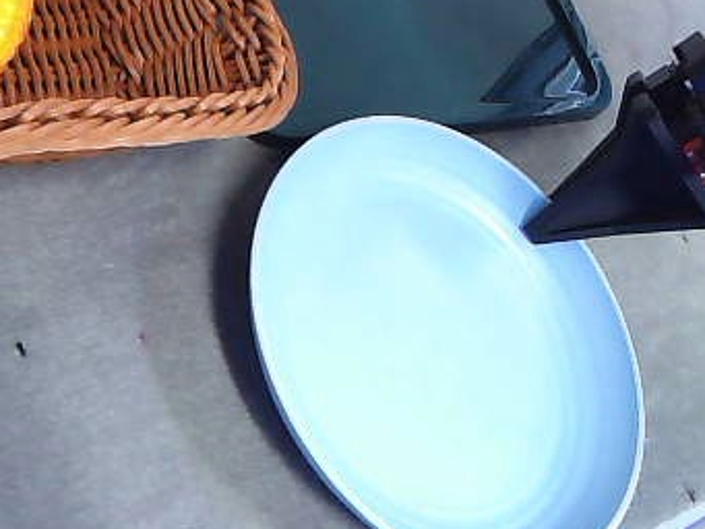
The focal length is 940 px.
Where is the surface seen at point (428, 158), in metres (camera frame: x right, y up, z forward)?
(0.035, 0.048, 0.436)

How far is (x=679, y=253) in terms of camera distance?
0.55m

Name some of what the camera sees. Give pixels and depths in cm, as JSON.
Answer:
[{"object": "plate", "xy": [441, 360], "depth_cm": 40.3}, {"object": "brown wicker basket", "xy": [154, 50], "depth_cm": 36.3}]

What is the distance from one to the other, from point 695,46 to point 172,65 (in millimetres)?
214

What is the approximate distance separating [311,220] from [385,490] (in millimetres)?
116

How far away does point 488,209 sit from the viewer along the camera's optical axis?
0.45 meters

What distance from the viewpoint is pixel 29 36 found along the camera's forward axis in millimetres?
348

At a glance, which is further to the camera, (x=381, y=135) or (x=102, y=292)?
(x=381, y=135)

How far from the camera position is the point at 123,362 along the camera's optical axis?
0.32 metres

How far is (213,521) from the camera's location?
1.024ft

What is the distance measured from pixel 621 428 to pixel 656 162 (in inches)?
4.57

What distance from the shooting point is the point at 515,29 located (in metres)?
0.55

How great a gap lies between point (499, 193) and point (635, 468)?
140 millimetres

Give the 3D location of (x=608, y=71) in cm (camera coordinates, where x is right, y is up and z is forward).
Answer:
(15.6, 11.7, 59.3)

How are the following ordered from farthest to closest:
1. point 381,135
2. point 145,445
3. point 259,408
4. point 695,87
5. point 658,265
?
point 658,265 > point 381,135 > point 695,87 > point 259,408 > point 145,445

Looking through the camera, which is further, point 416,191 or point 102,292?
point 416,191

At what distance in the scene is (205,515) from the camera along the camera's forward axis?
1.022ft

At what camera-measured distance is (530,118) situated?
0.51m
